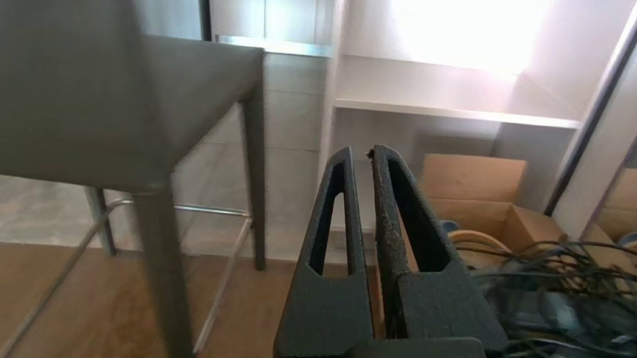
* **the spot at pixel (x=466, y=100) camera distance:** 33 in.
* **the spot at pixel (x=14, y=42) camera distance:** 12 in.
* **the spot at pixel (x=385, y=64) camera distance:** 40 in.
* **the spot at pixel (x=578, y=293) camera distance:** 23 in.
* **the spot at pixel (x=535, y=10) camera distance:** 38 in.
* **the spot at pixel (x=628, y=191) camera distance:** 37 in.
